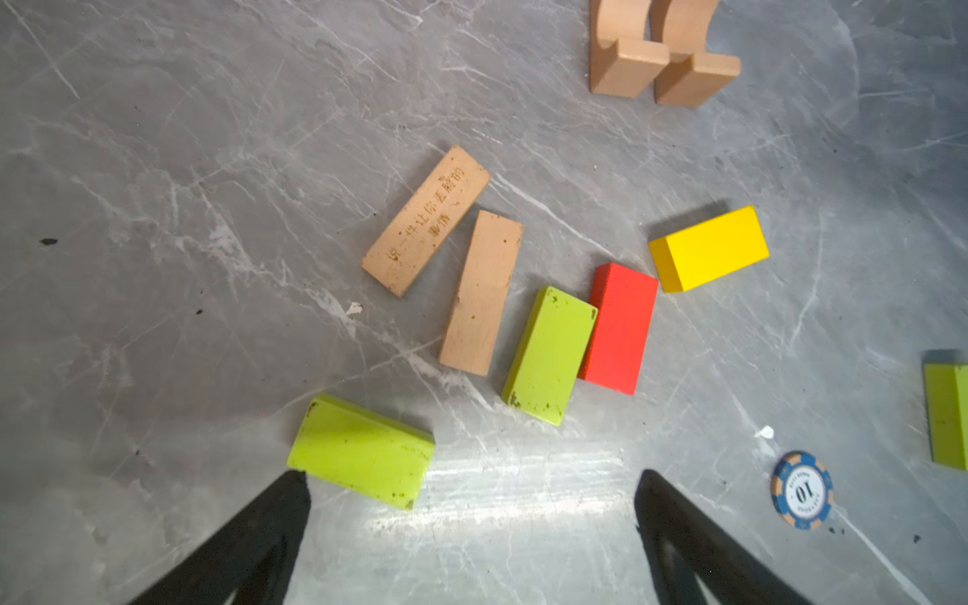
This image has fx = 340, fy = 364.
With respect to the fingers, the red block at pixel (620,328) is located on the right.
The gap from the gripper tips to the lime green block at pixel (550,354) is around 0.09 metres.
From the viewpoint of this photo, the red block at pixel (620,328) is 0.18 metres away.
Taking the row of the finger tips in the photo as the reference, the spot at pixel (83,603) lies below it.
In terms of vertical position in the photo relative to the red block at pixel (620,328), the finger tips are further down.
